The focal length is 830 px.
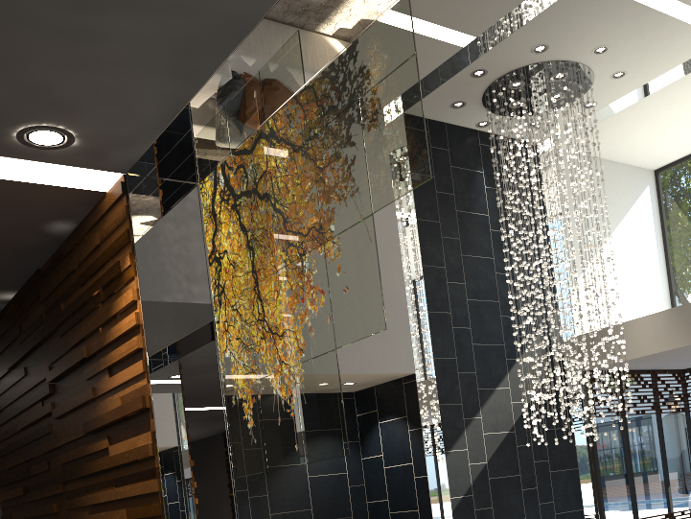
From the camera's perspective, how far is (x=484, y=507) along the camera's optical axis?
959 centimetres

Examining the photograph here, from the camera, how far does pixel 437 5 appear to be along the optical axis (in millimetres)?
8615

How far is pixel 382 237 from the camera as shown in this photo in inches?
390

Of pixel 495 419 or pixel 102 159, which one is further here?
pixel 495 419

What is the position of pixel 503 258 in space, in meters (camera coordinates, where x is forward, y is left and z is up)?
(10.95, -2.04, 0.01)

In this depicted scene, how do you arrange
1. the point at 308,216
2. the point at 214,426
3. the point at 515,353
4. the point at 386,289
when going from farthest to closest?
the point at 515,353
the point at 386,289
the point at 308,216
the point at 214,426

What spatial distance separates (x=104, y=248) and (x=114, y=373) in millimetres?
521

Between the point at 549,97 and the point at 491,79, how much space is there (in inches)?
28.5

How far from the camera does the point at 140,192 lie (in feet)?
11.5

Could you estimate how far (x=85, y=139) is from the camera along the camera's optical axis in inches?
125

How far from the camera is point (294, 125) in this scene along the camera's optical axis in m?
4.87

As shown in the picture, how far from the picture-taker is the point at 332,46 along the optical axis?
9.09 feet

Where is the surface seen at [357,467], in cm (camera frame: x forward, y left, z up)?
(1029, -14, -259)

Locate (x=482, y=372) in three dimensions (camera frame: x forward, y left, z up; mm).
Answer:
(10193, -1693, -1360)

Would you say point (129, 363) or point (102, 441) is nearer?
point (129, 363)

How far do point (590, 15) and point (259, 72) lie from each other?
6.98 meters

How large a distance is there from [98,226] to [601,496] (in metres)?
8.93

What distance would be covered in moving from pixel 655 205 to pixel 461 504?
6256 mm

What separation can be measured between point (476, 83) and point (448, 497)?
472cm

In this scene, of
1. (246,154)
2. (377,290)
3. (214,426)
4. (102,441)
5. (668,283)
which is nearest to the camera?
(214,426)

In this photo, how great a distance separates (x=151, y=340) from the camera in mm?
3326

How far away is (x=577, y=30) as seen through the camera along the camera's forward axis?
30.4 feet

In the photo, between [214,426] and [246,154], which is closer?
[214,426]
